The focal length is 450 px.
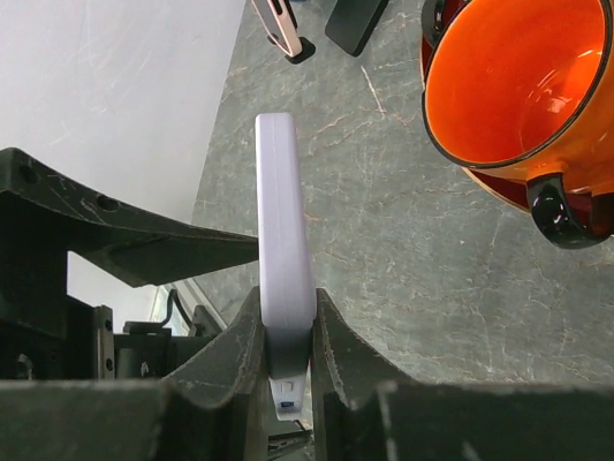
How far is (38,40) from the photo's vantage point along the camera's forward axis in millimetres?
635

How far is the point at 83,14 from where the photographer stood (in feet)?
2.137

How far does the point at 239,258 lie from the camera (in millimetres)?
228

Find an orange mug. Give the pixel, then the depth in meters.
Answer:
(520, 60), 0.241 meters

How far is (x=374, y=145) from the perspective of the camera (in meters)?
0.391

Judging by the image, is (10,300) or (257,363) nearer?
(257,363)

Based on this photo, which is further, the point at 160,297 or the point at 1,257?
the point at 160,297

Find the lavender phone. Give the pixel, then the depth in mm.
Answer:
(280,187), 120 mm

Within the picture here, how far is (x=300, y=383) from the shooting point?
125mm

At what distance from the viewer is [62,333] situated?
174 mm

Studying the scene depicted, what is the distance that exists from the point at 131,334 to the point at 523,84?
0.442m

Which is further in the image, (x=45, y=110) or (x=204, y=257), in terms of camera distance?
(x=45, y=110)

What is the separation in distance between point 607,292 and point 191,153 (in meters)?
0.687

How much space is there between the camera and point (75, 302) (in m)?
0.210

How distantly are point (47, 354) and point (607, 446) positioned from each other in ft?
0.633

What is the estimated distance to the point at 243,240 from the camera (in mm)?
218

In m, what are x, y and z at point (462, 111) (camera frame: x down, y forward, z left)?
(-0.062, 0.235, -0.080)

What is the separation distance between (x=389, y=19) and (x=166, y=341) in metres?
0.410

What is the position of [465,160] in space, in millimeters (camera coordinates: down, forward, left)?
(-31, 203, -71)
